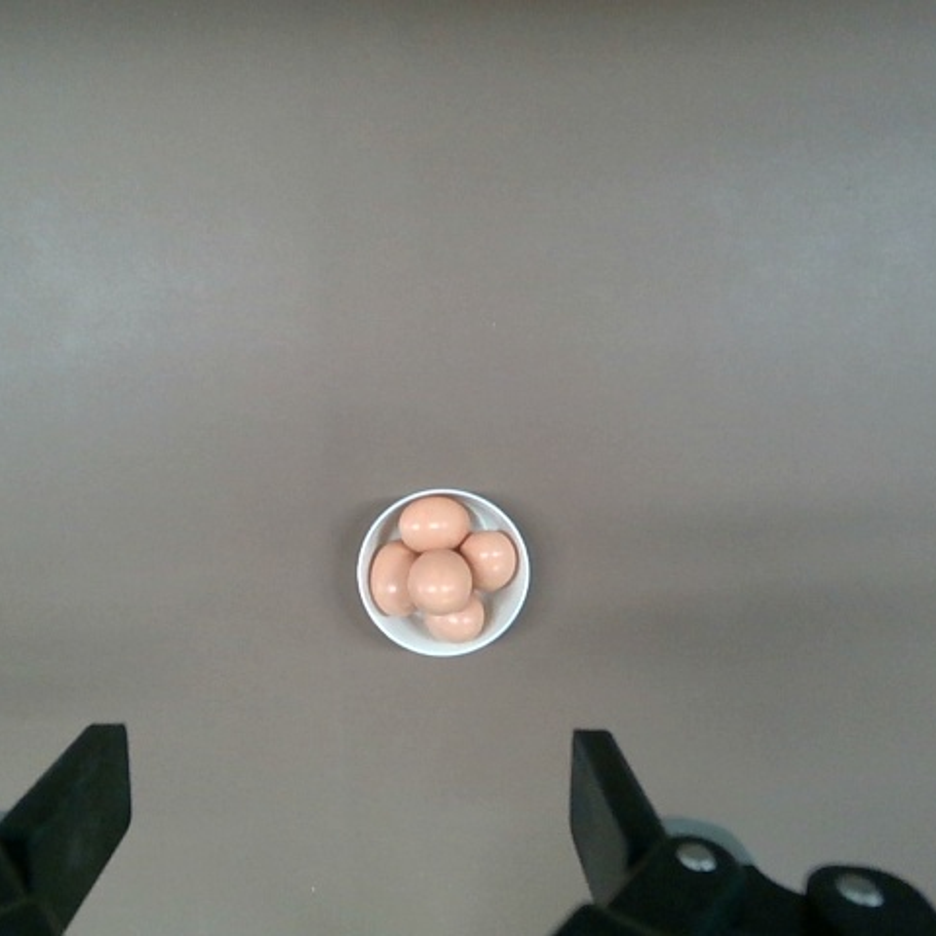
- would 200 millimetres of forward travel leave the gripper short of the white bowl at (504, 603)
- yep
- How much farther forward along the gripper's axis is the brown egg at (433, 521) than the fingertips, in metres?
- about 0.354 metres
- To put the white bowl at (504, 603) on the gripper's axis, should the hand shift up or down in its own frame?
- down
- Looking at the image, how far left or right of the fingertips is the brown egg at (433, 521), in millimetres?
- right by 33 millimetres
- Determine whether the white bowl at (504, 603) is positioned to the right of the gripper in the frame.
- yep
